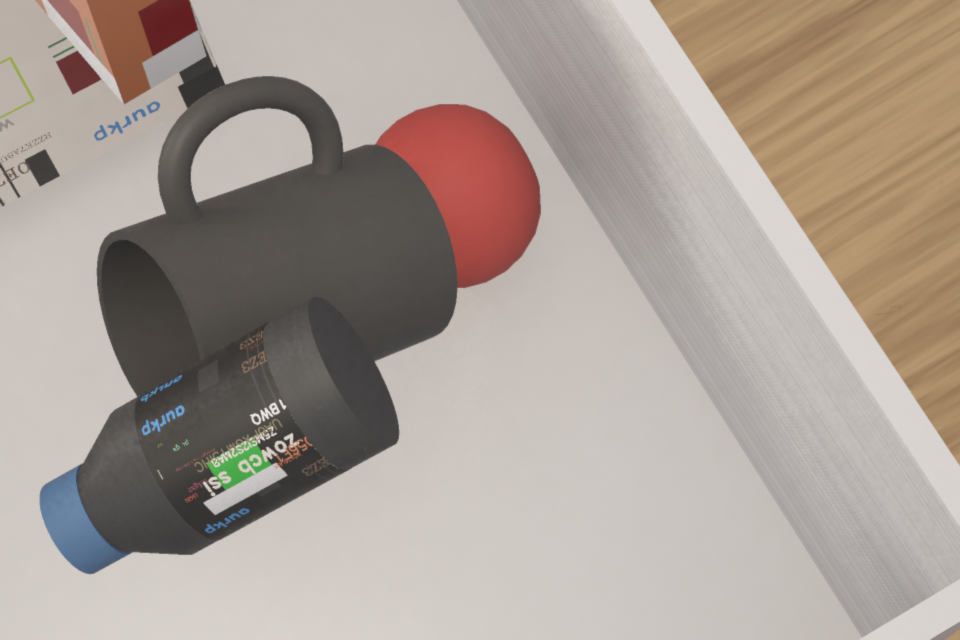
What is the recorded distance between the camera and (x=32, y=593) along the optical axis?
708 mm

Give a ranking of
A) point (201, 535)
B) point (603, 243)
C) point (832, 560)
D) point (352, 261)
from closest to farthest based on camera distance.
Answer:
point (201, 535), point (352, 261), point (832, 560), point (603, 243)

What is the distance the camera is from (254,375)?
1.872 feet

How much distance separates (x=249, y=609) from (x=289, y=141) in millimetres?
171

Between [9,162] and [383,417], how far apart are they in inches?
8.18

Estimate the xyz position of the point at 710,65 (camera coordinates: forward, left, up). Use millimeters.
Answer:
(768, -85, 94)

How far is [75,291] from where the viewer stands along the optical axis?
0.740 metres

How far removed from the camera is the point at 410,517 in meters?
0.715

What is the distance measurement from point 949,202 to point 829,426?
0.176 meters

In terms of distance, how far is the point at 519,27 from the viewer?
2.314 feet

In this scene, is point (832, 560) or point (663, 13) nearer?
point (832, 560)

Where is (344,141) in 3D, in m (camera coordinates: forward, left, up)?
(0.756, 0.049, 0.065)

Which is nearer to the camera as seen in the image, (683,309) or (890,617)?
(890,617)

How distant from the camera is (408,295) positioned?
0.649 meters

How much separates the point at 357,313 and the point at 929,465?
185 mm

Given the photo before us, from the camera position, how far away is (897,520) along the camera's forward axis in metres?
0.593

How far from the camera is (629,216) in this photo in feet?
2.294
